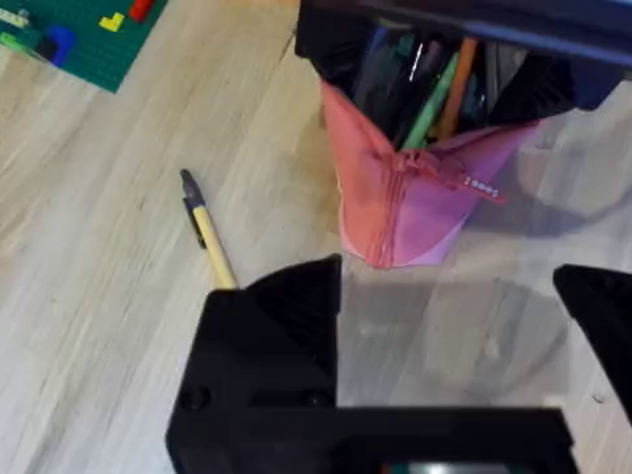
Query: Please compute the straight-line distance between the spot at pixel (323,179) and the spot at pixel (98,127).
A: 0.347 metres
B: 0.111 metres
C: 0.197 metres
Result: C
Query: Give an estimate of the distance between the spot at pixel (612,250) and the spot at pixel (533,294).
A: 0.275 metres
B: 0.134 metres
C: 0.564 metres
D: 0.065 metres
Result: D
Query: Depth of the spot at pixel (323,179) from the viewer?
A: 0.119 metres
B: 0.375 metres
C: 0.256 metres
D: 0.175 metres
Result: B
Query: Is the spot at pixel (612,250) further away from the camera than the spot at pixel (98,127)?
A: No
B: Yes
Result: A
